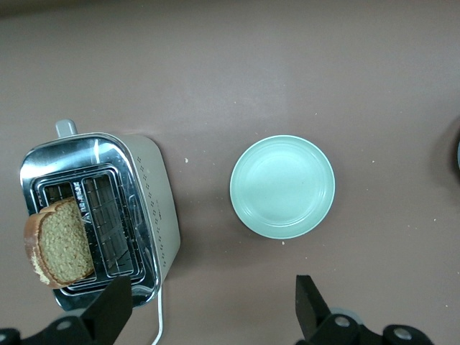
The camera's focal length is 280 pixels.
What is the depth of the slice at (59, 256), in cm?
35.3
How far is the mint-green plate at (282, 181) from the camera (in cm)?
53.1
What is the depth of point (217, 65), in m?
0.521
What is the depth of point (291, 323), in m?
0.587
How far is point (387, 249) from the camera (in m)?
0.570
